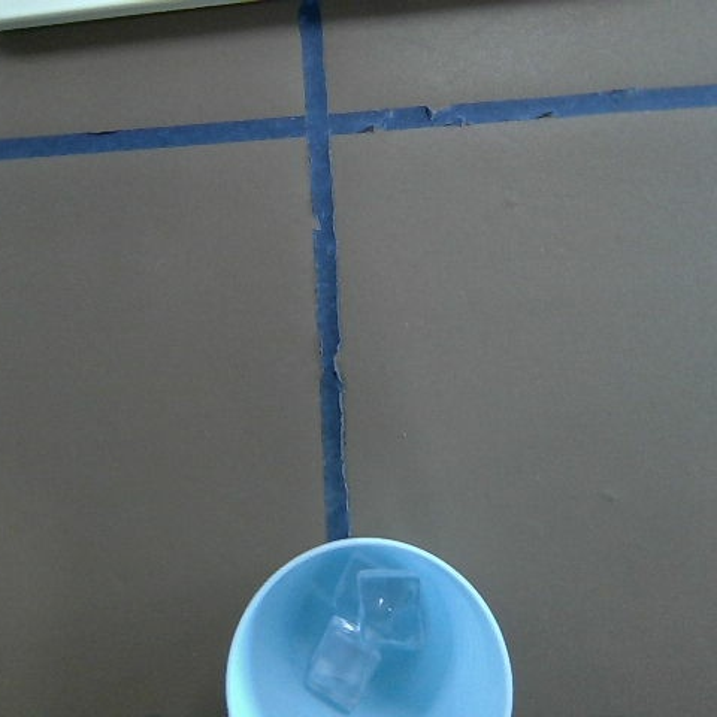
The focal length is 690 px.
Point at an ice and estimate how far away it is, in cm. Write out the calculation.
Pixel: (344, 663)
Opposite edges: (315, 650), (369, 678)
Apparent span = √((369 - 315)² + (678 - 650)²) = 61 px
True span ≈ 2.2 cm
Distance = focal length · true span / apparent span = 690 · 2.2 / 61 = 24.9 cm
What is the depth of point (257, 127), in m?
0.30
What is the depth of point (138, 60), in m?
0.31
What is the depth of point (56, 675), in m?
0.27
